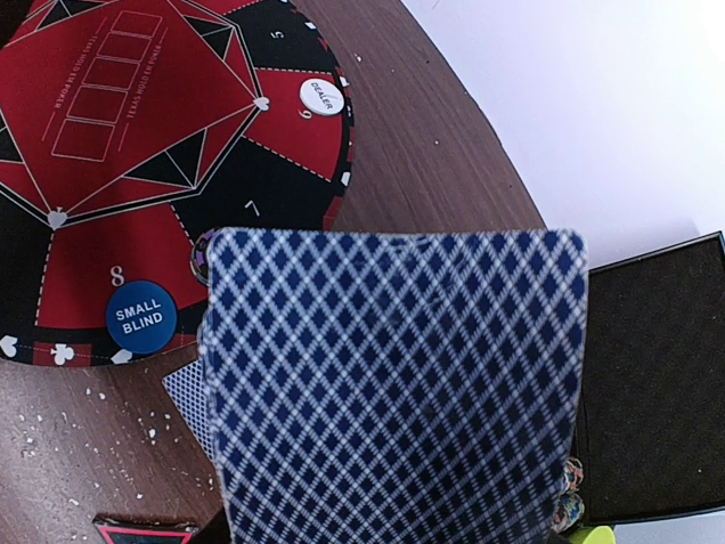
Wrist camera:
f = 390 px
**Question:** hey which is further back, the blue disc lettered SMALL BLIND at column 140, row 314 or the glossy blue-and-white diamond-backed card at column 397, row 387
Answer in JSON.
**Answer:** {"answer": "blue disc lettered SMALL BLIND"}

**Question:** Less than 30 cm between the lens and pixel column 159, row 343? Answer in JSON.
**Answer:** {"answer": true}

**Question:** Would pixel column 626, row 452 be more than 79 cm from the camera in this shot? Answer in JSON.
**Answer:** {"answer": false}

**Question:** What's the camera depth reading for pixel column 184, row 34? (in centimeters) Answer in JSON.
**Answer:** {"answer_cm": 30.3}

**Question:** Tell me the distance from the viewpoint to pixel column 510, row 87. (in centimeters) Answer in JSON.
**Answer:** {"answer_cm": 47.4}

